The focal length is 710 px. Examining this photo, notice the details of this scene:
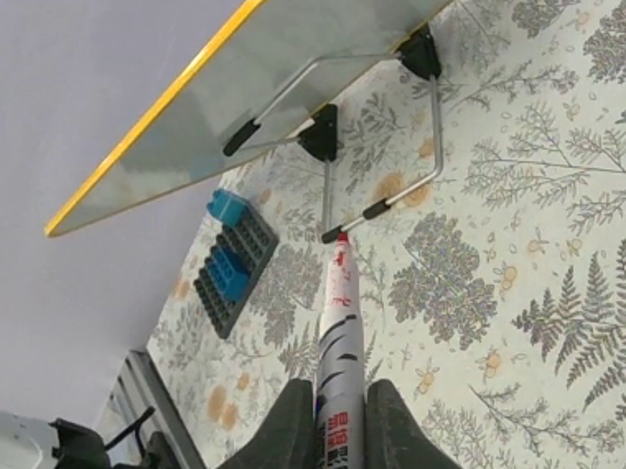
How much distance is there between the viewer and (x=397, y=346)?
542mm

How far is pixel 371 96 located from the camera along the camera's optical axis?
710mm

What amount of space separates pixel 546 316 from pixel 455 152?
18.1 centimetres

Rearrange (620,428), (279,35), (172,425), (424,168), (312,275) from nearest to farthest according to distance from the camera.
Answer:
(620,428) → (279,35) → (424,168) → (312,275) → (172,425)

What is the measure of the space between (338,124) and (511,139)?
0.258m

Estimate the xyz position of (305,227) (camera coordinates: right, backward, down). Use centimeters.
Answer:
(-0.6, -72.5, -0.5)

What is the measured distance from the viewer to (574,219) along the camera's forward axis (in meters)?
0.444

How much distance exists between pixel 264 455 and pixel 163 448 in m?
0.760

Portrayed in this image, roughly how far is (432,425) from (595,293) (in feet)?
0.484

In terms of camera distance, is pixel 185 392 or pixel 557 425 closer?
pixel 557 425

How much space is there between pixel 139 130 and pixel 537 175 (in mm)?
266

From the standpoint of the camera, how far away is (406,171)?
2.018 ft

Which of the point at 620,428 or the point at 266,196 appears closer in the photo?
the point at 620,428

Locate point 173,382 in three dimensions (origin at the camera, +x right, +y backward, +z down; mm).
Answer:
(-169, -866, 182)

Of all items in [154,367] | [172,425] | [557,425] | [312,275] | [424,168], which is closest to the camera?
[557,425]

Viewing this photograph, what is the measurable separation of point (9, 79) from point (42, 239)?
19.9 centimetres

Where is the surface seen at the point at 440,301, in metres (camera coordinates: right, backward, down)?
(0.094, -0.519, 0.050)

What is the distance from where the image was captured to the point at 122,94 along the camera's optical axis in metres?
0.929

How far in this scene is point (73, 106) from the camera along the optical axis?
910 millimetres

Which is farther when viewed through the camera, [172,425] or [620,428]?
[172,425]

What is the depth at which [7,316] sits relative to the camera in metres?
0.949

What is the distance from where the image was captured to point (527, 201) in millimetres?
483

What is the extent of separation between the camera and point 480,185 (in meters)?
0.530
